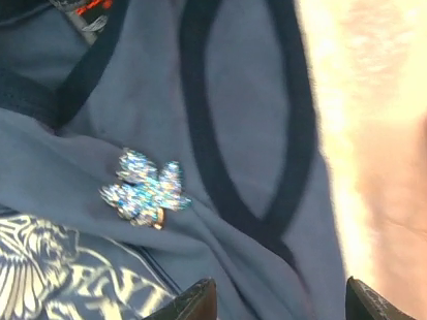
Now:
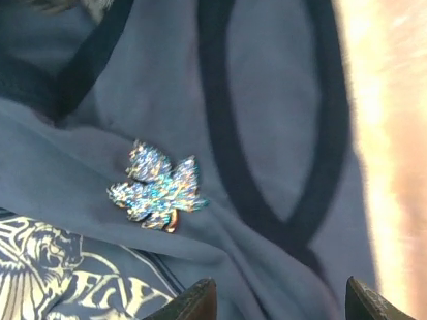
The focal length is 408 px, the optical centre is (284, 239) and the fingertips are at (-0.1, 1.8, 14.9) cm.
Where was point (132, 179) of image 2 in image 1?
[122, 181]
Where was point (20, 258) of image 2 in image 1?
[23, 252]
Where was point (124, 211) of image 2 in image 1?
[116, 209]
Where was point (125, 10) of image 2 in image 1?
[115, 34]
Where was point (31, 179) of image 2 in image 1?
[34, 181]
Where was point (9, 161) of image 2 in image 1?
[15, 166]
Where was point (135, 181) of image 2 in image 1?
[126, 183]
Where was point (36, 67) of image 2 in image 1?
[38, 83]
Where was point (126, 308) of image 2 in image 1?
[119, 295]
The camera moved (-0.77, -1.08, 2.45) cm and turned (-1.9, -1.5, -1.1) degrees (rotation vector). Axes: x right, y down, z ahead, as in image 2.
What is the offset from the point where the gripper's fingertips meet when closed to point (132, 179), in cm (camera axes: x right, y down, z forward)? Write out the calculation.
In image 1: (122, 181)
Lens distortion: small
Corrected for the turn = (122, 181) rotated by (1.9, 1.5, 1.1) degrees = (135, 165)
Disparity in y = 165 - 179 = -14 px
Pixels from centre = 165 - 239 = -74 px
Depth = (focal length × move down - pixels from centre × move ahead) / disparity = (408 × (-1.08) - (-74) × 2.45) / (-14) = (-440.64 - (-181.3)) / (-14) = -259.34 / (-14) = 18.5 cm
Right of the camera = (x - centre x) × depth / focal length = (132 - 284) × 18.5 / 408 = -6.9 cm
Down from the camera = (y - centre y) × depth / focal length = (179 - 239) × 18.5 / 408 = -2.7 cm
Offset = (right, down, depth) - fingertips = (-6.9, -2.7, 18.5) - (-0.1, 1.8, 14.9) = (-6.8, -4.5, 3.6) cm
Between the fingers? no
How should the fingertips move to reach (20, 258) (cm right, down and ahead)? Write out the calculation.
In image 1: (23, 252)
Lens distortion: small
Corrected for the turn = (23, 252) rotated by (1.9, 1.5, 1.1) degrees = (38, 234)
Disparity in y = 234 - 258 = -24 px
Pixels from centre = 234 - 239 = -5 px
Depth = (focal length × move down - pixels from centre × move ahead) / disparity = (408 × (-1.08) - (-5) × 2.45) / (-24) = (-440.64 - (-12.25)) / (-24) = -428.39 / (-24) = 17.8 cm
Right of the camera = (x - centre x) × depth / focal length = (20 - 284) × 17.8 / 408 = -11.5 cm
Down from the camera = (y - centre y) × depth / focal length = (258 - 239) × 17.8 / 408 = 0.8 cm
Offset = (right, down, depth) - fingertips = (-11.5, 0.8, 17.8) - (-0.1, 1.8, 14.9) = (-11.4, -1.0, 2.9) cm
Between the fingers? no
